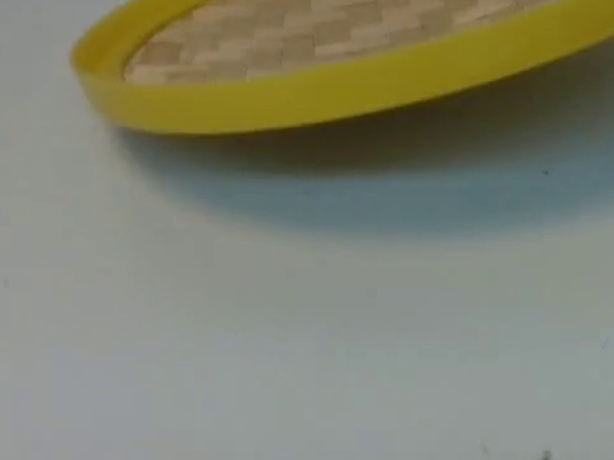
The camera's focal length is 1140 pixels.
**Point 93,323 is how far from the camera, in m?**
About 0.372 m

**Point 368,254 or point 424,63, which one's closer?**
Point 424,63

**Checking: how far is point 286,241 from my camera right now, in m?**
About 0.391 m

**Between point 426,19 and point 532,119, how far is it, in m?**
About 0.068 m

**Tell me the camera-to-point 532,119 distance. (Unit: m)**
About 0.429 m

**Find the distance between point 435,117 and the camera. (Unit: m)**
About 0.439 m

